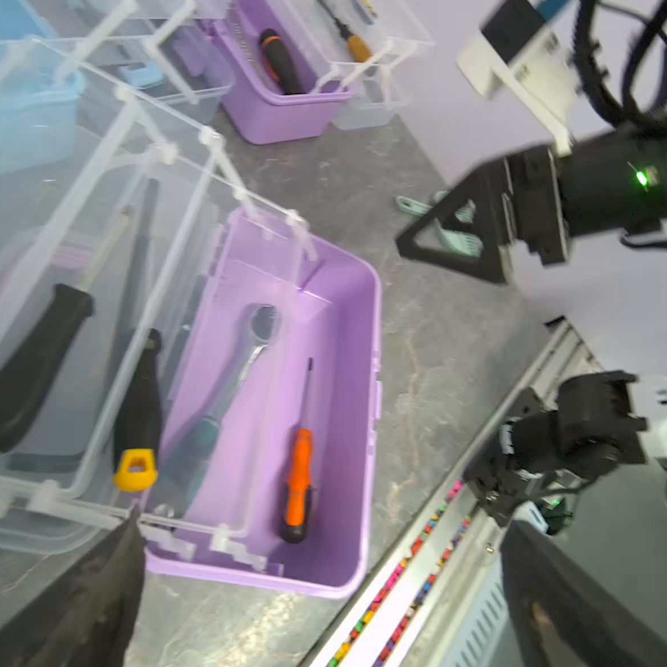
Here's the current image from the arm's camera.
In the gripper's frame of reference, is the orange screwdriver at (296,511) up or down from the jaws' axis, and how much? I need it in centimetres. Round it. Shift 17 centimetres down.
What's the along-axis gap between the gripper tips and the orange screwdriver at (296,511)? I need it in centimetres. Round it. 15 centimetres along the approach axis.
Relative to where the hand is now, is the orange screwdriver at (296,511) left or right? Easy: left.
